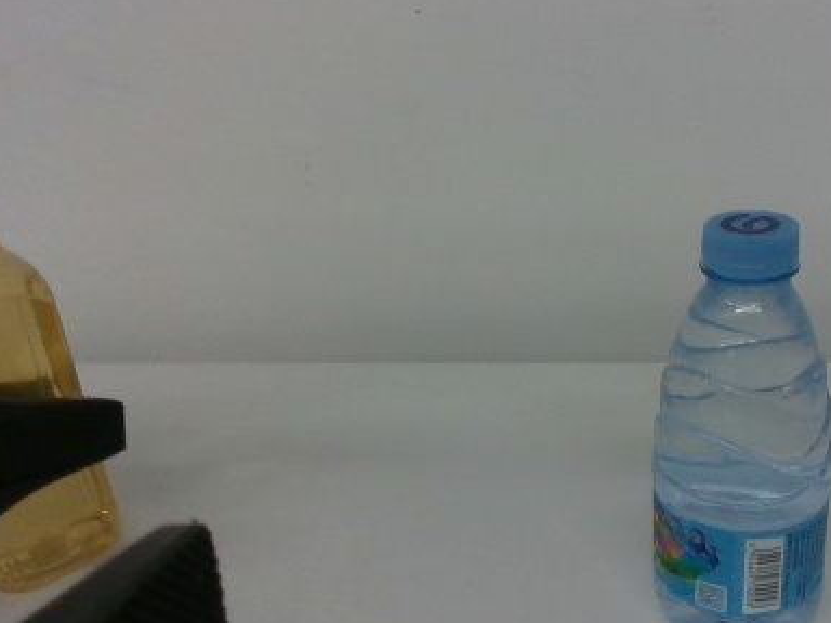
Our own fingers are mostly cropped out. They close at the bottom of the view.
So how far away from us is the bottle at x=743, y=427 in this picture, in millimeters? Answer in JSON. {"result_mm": 333}
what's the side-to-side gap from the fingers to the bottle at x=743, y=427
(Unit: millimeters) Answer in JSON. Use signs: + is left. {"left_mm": -60}
